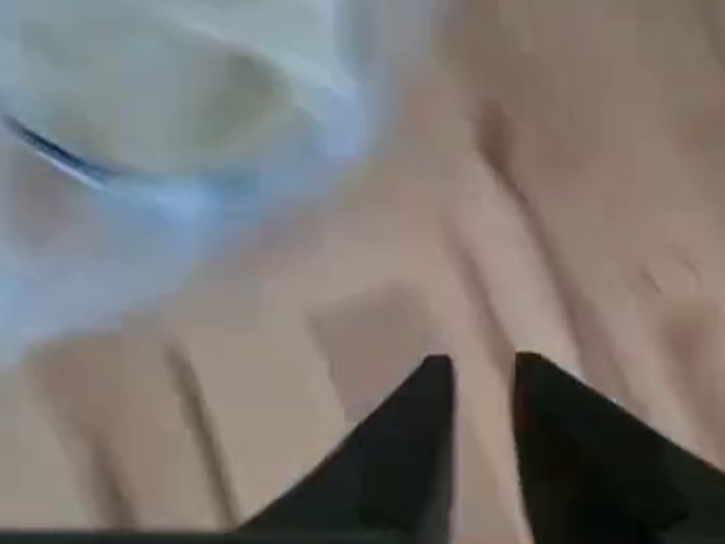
Q1. Let me know whether the point at <597, 35> is farther from the camera than 410 mm. Yes or no?
A1. no

Q2. what is distance of the point at <244, 76> to the camera
A2. 239 mm

Q3. What's the distance to the point at <666, 311> from the camera position?
A3. 252 mm

Q4. What's the distance from my viewpoint to the point at <492, 365>?
A4. 237 mm

